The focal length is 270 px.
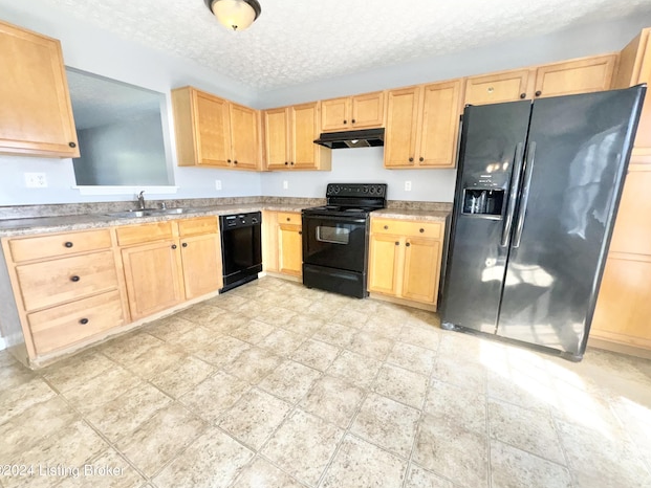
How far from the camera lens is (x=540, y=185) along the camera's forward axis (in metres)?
1.81

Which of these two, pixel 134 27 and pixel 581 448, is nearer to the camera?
pixel 581 448

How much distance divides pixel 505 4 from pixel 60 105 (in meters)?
3.24

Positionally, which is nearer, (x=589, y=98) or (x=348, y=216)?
(x=589, y=98)

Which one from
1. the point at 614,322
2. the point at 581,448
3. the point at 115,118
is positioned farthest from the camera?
the point at 115,118

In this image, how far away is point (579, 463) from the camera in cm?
119

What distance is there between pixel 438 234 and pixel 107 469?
2.56 metres

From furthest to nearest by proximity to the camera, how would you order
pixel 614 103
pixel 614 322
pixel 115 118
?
pixel 115 118 > pixel 614 322 > pixel 614 103

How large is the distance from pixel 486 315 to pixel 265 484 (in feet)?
6.17

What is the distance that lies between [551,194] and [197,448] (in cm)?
254

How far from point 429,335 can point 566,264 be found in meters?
1.08

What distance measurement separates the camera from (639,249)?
1801 millimetres

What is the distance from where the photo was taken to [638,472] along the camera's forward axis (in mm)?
1153

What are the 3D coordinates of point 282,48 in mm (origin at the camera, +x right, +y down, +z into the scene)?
(-416, -1892, 2571)

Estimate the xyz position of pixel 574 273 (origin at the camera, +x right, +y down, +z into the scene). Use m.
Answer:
(1.71, 0.20, 1.82)

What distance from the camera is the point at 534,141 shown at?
5.84ft

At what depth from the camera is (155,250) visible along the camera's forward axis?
230cm

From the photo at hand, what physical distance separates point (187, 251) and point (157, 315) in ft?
2.05

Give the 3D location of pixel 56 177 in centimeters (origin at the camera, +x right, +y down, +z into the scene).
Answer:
(-214, -53, 213)

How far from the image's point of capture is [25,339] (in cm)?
169

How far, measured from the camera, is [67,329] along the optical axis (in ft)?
6.09

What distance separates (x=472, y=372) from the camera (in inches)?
70.2

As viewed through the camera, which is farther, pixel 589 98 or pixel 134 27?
pixel 134 27
